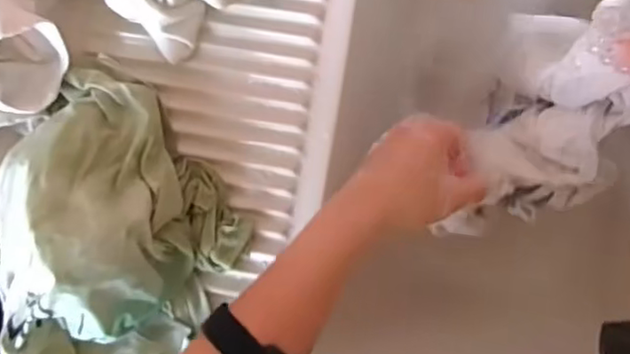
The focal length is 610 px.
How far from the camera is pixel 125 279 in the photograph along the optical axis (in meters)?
0.42

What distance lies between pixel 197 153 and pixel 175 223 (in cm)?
6.9

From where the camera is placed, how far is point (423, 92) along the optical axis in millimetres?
608

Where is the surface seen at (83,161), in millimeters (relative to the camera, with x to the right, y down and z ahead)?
(-163, -12, 439)

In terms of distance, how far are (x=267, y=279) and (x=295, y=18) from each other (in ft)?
0.65

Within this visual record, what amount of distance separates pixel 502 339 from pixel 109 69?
1.398 feet

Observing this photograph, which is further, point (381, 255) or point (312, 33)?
point (381, 255)

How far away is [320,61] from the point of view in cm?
46.4

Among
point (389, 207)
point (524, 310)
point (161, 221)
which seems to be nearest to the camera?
point (389, 207)

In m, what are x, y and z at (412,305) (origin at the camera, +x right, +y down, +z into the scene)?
(0.095, 0.123, 0.593)

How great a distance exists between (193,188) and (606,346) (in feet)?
0.96

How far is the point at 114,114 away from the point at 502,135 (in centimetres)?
29.4

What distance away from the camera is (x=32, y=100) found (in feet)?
1.53

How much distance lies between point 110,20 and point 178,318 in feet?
0.80

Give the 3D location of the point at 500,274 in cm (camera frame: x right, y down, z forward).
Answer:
(18.0, 9.3, 58.9)

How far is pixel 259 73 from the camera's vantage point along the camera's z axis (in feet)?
1.54

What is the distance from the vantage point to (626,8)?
373 mm

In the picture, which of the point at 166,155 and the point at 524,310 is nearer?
the point at 166,155

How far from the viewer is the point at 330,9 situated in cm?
46.1

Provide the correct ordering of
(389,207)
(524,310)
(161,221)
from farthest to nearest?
(524,310)
(161,221)
(389,207)

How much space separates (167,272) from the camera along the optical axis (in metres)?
0.45

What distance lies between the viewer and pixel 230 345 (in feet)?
1.25

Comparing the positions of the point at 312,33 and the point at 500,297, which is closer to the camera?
the point at 312,33
